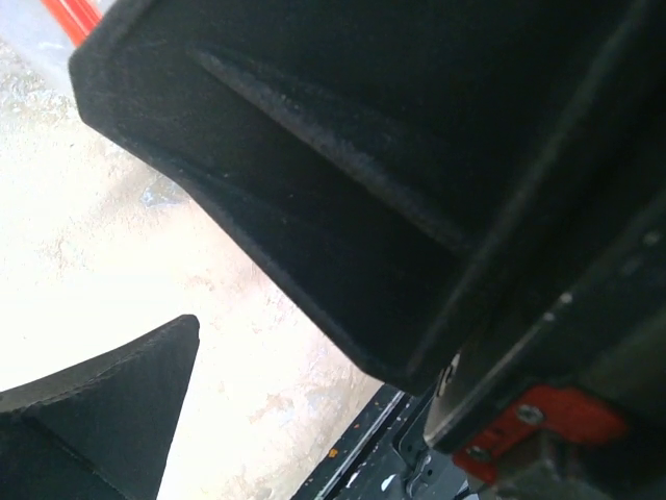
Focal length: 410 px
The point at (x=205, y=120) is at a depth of 61 millimeters.
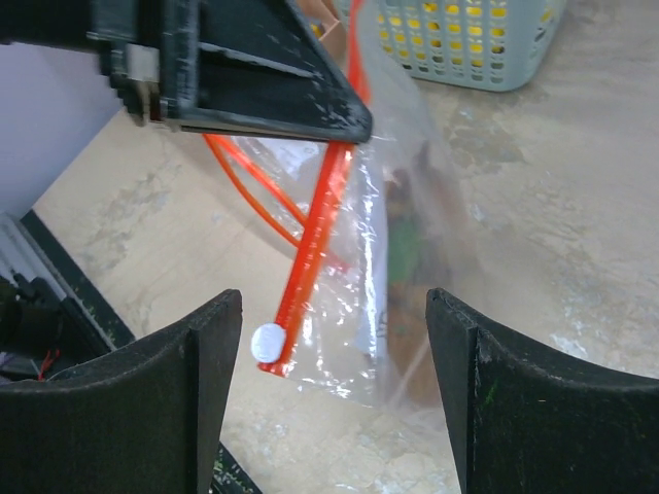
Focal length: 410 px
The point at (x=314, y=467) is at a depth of 386 millimeters.
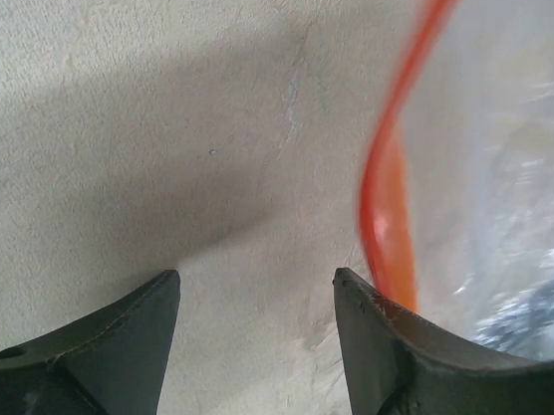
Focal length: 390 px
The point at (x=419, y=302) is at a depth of 249 millimeters.
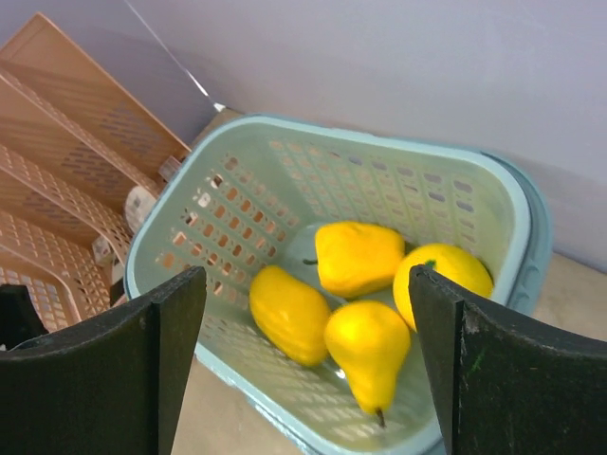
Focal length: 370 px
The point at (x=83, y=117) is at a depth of 521 millimeters.
